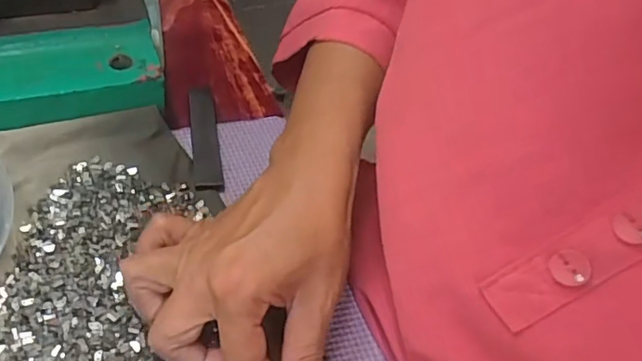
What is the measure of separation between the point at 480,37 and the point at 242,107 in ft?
0.758

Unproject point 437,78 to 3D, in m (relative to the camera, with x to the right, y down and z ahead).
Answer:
(0.045, -0.042, 0.252)

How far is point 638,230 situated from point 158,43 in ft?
1.155

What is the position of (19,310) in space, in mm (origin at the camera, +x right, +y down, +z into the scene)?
(-159, 69, 275)

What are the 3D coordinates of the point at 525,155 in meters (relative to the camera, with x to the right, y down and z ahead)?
(0.071, -0.009, 0.227)

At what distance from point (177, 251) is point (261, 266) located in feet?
0.174

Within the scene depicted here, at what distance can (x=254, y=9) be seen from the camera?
115.7 centimetres

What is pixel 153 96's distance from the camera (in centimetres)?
36.3

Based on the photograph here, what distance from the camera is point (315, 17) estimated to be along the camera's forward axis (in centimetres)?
36.3

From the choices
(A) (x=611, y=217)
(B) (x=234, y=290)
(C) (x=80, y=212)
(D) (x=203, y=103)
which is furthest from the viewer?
(D) (x=203, y=103)

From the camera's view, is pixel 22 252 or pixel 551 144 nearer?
pixel 551 144

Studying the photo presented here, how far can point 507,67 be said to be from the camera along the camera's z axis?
0.743ft

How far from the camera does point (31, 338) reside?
269mm

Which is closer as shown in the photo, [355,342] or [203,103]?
[355,342]

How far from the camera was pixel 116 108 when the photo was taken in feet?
1.165

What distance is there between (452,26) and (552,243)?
93mm

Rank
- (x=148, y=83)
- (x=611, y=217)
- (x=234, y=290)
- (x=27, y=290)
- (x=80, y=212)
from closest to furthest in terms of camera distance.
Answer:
(x=611, y=217) < (x=234, y=290) < (x=27, y=290) < (x=80, y=212) < (x=148, y=83)

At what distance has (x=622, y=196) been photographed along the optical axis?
0.215 metres

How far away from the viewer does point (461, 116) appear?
0.784 ft

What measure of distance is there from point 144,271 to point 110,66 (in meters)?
0.151

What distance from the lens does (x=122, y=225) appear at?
0.314 metres

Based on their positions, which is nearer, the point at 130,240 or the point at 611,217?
the point at 611,217

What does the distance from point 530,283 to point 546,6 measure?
98mm
